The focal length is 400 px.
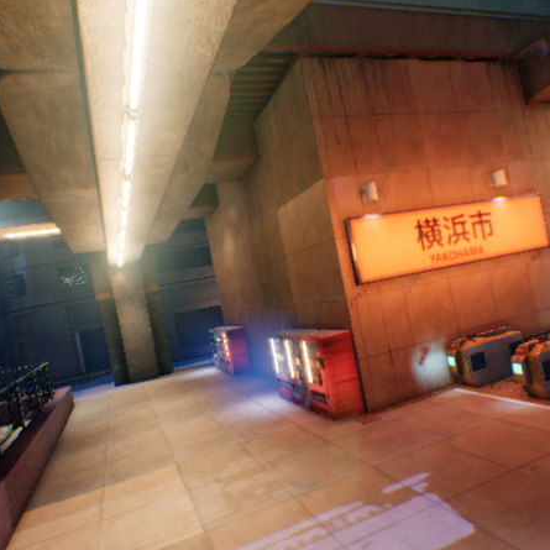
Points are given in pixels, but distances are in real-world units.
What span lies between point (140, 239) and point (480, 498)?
1287 cm

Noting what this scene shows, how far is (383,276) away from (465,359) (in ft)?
9.64

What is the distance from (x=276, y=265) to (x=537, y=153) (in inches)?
343

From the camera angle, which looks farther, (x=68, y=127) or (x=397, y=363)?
(x=397, y=363)

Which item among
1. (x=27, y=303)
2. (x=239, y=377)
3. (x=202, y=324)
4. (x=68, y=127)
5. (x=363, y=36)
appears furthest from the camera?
(x=202, y=324)

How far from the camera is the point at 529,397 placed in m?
8.85

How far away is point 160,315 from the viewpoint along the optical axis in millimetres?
21166

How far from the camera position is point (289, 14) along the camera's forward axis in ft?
18.7

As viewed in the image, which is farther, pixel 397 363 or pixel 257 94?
pixel 257 94

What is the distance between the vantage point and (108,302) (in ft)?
66.3

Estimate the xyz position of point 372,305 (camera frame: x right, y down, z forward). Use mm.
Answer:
(2400, 796, 9980)

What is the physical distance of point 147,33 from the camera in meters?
4.14

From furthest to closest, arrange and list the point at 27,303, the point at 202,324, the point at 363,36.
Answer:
the point at 202,324
the point at 27,303
the point at 363,36

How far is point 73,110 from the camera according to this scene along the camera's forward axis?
7.69m

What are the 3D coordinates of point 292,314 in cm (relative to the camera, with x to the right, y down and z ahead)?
(52, 130, 1271)

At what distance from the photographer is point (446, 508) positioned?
5337 millimetres

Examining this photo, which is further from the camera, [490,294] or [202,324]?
[202,324]

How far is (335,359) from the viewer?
9.61 metres

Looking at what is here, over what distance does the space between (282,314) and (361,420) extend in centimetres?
509

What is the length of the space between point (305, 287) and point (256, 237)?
377 centimetres

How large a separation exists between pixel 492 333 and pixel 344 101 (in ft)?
23.4

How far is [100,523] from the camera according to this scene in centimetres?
636

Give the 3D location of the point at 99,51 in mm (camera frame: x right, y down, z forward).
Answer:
(-1895, -2389, 4259)
